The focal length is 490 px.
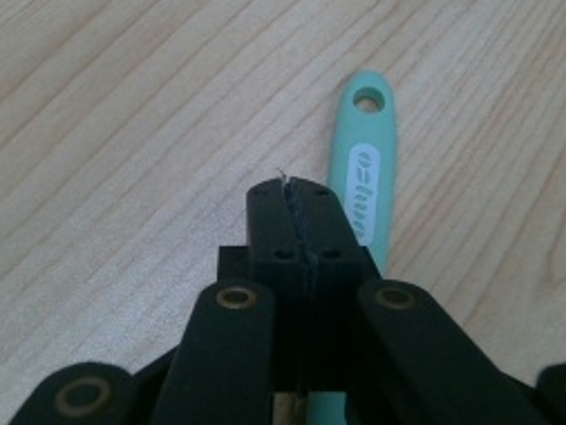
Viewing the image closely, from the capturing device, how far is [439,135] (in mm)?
124

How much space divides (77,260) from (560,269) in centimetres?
11.1

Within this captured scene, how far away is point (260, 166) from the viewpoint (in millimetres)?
120

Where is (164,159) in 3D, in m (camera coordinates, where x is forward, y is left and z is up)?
(0.118, 0.030, 0.013)

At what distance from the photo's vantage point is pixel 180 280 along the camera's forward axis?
11.1 cm

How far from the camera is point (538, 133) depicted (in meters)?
0.126

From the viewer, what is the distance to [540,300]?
115 mm

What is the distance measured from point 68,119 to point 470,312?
107 mm

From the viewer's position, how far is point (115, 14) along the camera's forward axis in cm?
12.9

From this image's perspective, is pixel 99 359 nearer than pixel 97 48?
Yes

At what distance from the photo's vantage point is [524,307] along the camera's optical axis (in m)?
0.114

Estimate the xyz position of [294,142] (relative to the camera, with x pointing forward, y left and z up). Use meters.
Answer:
(0.122, -0.003, 0.018)

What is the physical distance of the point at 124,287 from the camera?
110 millimetres

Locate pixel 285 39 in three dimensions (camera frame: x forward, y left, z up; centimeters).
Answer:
(12.9, 0.0, 4.7)

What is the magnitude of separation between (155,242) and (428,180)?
67mm

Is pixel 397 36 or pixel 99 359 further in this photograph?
pixel 397 36

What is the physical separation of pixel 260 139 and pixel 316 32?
0.115ft

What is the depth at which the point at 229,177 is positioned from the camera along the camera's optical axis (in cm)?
11.8

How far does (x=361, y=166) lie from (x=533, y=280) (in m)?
0.051

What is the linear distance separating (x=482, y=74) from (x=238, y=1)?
0.222 ft
